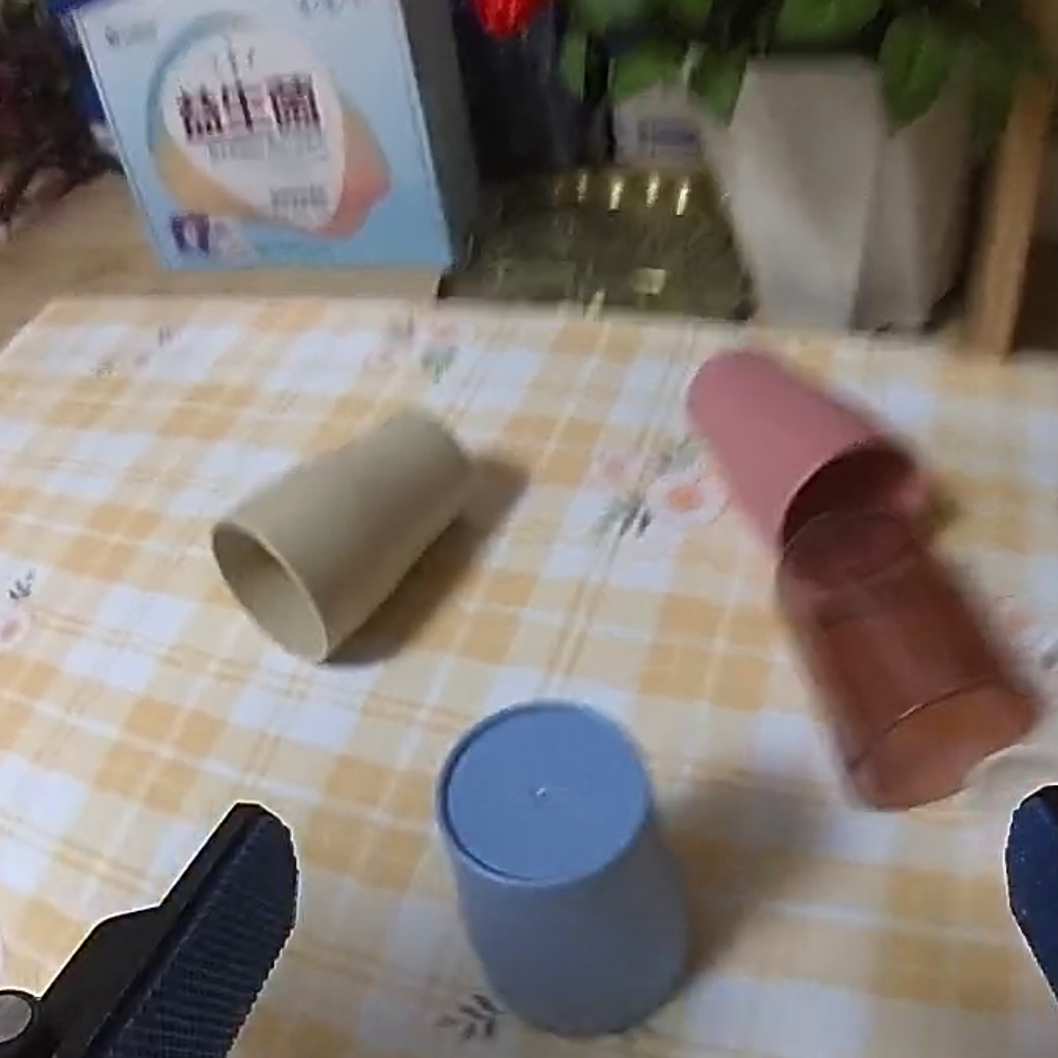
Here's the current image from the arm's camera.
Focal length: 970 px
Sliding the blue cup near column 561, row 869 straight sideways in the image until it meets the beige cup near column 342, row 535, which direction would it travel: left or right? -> left
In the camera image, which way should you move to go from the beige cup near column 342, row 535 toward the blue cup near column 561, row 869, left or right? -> right
